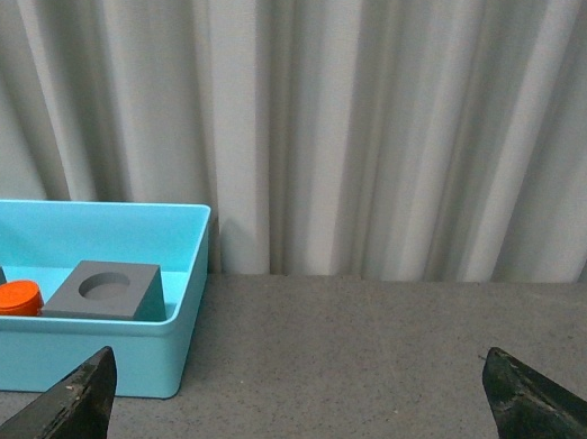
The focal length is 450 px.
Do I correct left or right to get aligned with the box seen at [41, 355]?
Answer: left
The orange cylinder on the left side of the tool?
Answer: yes
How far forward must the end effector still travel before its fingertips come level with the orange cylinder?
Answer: about 27.3 centimetres
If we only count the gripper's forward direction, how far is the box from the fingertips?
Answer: about 22.6 centimetres
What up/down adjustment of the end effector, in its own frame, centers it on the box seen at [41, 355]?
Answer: 20.6 centimetres down
